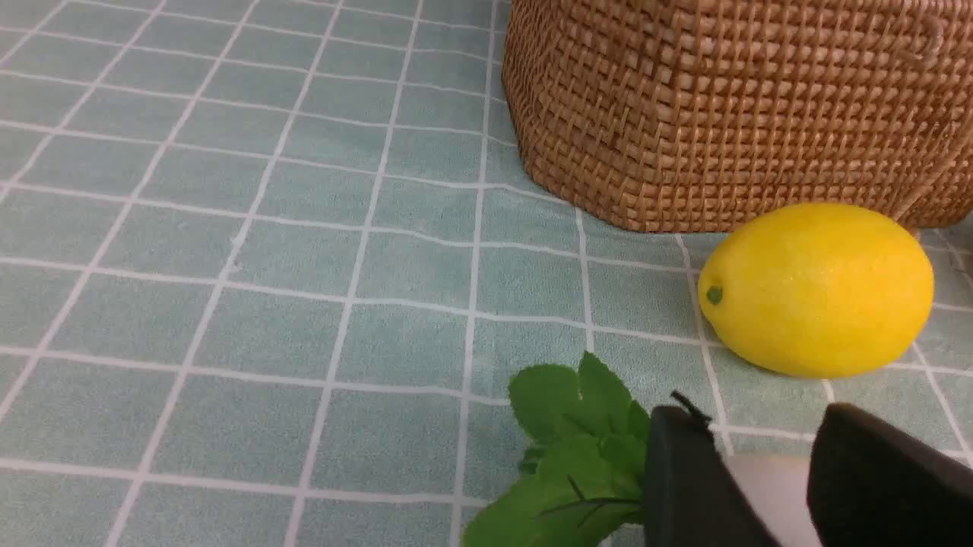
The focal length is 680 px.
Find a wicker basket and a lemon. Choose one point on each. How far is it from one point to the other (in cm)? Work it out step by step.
Wicker basket: pixel (708, 111), depth ≈ 27.5 cm
Lemon: pixel (816, 278), depth ≈ 22.9 cm
Gap across the image ≈ 7.0 cm
Depth gap = 27.5 − 22.9 = 4.6 cm
Straight-line distance = √(gap across the image² + depth gap²) = √(7.0² + 4.6²) = 8.4 cm
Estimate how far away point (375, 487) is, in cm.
21.5
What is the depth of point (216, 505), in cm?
20.4
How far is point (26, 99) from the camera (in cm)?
32.3
